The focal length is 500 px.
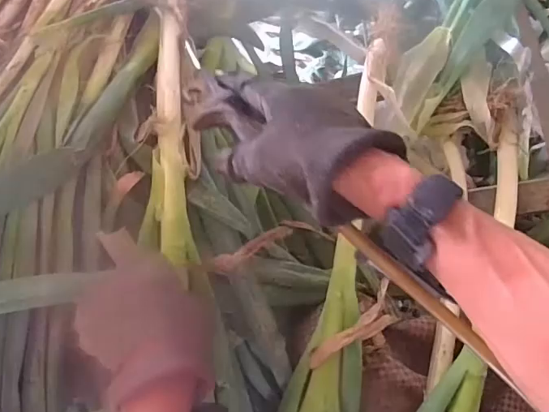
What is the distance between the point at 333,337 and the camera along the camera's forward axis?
0.44m

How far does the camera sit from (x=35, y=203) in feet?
1.36

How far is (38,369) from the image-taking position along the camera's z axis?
382 millimetres

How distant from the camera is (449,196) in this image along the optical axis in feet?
0.89

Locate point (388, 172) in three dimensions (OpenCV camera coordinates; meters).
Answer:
(0.068, -0.021, 0.291)

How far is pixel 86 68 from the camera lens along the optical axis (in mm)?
487

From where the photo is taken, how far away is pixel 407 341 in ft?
1.57

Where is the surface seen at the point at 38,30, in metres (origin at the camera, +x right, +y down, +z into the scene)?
(-0.237, -0.188, 0.449)

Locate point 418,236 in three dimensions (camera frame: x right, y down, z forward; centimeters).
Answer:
(8.4, 1.7, 28.1)

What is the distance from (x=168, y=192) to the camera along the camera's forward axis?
17.32 inches

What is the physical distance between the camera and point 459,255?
10.49 inches

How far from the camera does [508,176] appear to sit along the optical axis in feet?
1.73
